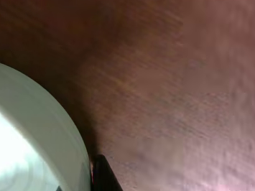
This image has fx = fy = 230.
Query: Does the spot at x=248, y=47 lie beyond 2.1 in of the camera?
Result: yep
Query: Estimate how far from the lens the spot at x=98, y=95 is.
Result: about 3.8 in
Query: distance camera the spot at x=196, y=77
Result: about 3.7 in
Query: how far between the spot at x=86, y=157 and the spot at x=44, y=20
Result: about 2.3 in
